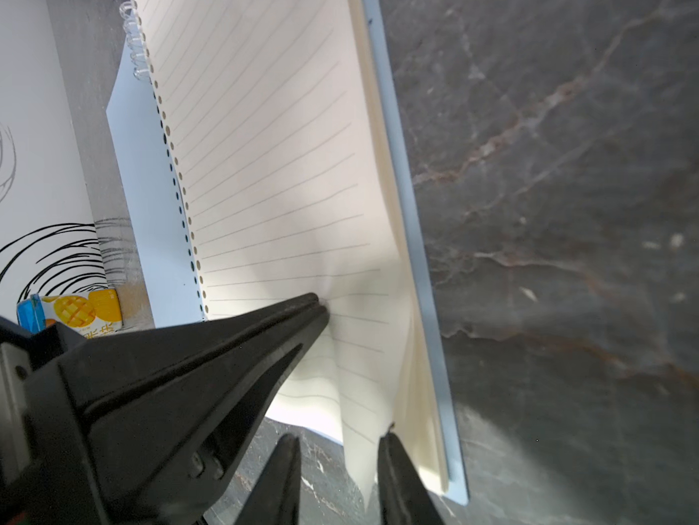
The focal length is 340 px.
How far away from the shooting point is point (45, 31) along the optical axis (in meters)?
0.548

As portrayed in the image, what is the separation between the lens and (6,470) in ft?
0.259

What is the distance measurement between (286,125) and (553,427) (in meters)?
0.124

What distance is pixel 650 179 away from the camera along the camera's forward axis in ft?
0.211

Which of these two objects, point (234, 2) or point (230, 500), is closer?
point (234, 2)

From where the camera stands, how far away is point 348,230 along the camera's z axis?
117mm

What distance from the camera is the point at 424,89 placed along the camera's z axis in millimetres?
92

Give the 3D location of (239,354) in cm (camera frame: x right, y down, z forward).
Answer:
(-3.5, 2.7, 10.5)

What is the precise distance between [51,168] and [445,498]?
74.9 centimetres

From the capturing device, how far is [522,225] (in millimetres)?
81

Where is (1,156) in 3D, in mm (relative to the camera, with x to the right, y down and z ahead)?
(-567, -161, 524)

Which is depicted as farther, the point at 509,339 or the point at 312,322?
the point at 312,322

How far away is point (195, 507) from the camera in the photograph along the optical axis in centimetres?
11.1

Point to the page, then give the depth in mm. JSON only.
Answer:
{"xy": [273, 167], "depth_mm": 141}

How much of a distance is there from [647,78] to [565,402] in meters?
0.065

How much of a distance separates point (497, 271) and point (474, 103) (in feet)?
0.129

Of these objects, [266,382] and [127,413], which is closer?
[127,413]

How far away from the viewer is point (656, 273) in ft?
0.217
